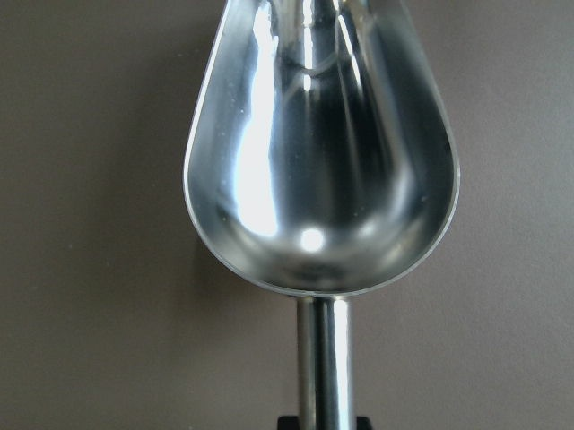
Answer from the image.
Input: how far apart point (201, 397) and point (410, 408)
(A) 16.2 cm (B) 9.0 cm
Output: B
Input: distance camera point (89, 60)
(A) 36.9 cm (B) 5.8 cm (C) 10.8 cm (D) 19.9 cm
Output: D
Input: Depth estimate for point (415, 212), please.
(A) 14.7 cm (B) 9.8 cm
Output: A
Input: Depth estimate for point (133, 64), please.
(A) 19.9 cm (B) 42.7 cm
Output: A
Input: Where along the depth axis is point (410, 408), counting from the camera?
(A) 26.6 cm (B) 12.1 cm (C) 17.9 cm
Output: C
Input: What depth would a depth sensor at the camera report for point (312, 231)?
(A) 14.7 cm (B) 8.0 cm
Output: A
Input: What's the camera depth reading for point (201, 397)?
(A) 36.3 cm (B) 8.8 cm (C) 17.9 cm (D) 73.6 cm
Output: C
